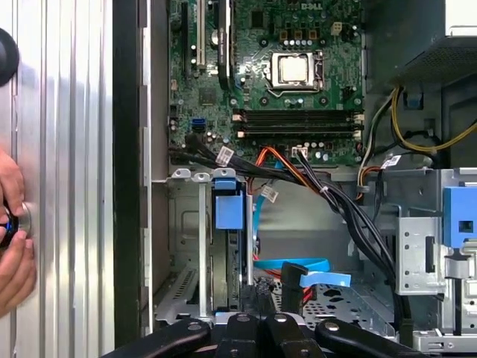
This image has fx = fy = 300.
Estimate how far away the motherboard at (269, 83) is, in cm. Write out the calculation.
True size ≈ 24.1 cm
Edges: (171, 83), (361, 83)
Size in the image = 361 − 171 = 190 px
Depth = focal length × true size / size in the image = 300 × 24.1 / 190 = 38.1 cm
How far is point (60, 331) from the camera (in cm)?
39.2
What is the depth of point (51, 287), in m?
0.393
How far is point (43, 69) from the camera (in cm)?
39.3
